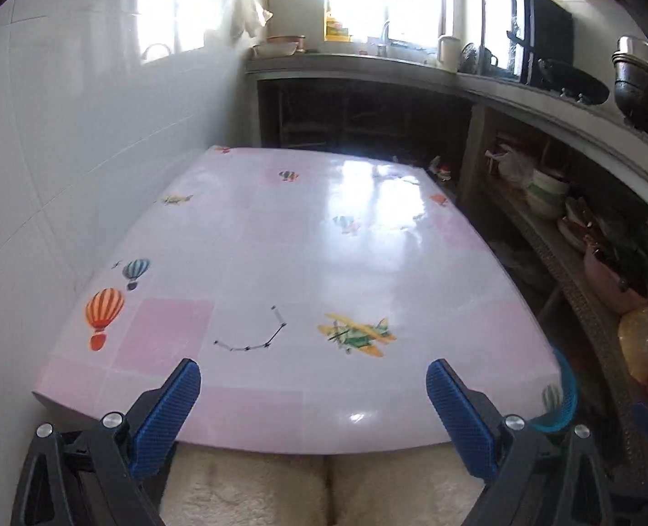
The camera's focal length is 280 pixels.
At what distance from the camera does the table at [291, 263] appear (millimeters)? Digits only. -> 327
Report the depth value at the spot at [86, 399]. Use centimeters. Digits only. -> 16
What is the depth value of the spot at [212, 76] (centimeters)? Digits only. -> 69
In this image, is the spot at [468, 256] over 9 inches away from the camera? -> yes
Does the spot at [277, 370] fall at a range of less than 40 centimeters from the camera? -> yes
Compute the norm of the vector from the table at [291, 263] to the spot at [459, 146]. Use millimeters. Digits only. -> 1438
